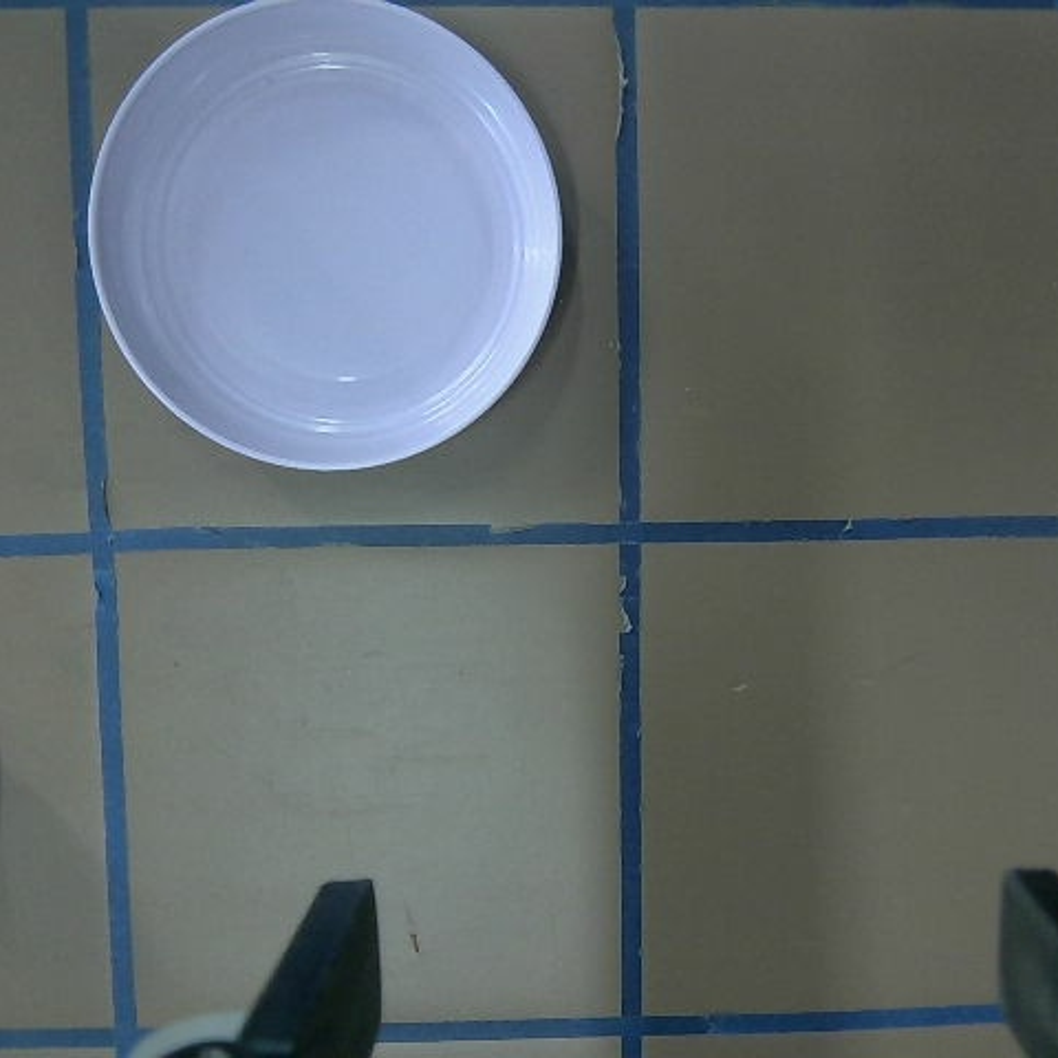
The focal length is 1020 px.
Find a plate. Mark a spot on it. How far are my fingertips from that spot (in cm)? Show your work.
Where the fingertips would meet: at (682, 898), depth ~ 16.0 cm
Plate: at (325, 230), depth ~ 46.0 cm
Ahead = object depth - fingertip depth = 46.0 - 16.0 = 30.0 cm
Right of the fingertips ~ -13.9 cm
Down from the fingertips ~ -19.2 cm
Straight-line distance = sqrt(ahead**2 + right**2 + down**2) = sqrt(30.0**2 + (-13.9)**2 + (-19.2)**2) = 38.2 cm
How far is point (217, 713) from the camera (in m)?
0.48
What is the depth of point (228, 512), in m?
0.47
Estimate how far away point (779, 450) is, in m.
0.47
